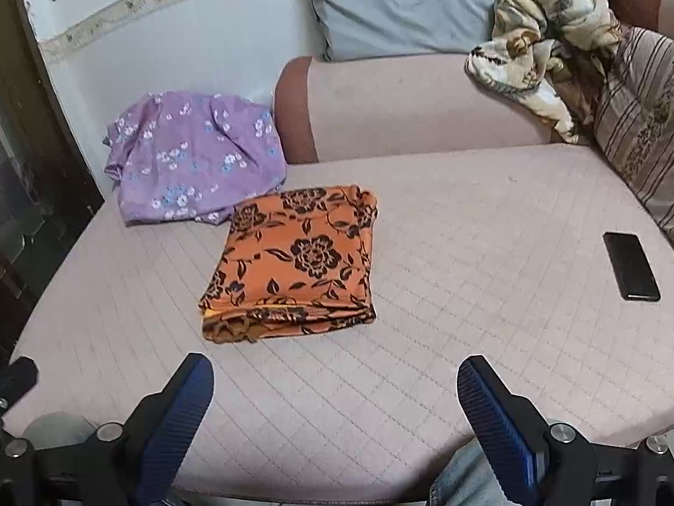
<question>In a left-to-right scan of the image, is the black phone met before or after the midpoint?</question>
<answer>after</answer>
<question>Would the black phone sit on the left once the photo is rotated through 180 degrees?</question>
<answer>yes</answer>
